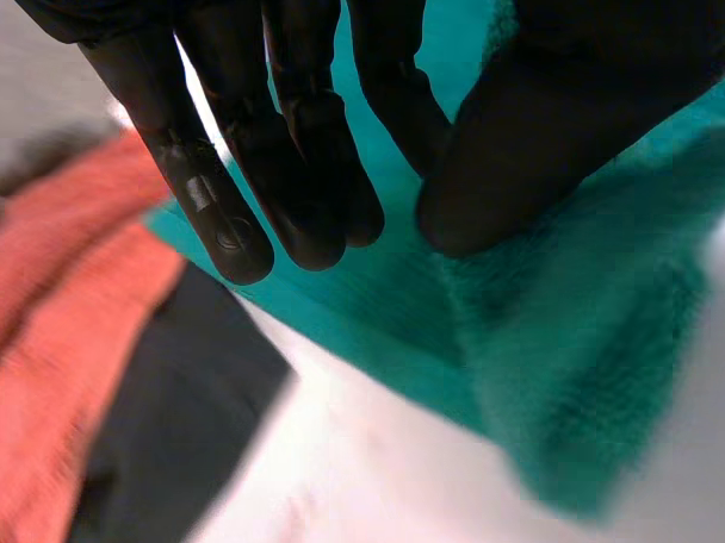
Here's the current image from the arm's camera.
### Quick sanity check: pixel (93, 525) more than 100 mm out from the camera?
yes

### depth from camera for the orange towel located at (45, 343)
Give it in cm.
around 24.5 cm

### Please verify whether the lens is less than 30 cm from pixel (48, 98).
no

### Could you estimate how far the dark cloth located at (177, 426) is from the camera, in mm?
around 213 mm

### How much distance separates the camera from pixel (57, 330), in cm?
around 24.8 cm

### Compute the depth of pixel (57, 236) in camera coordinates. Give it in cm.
around 27.7 cm

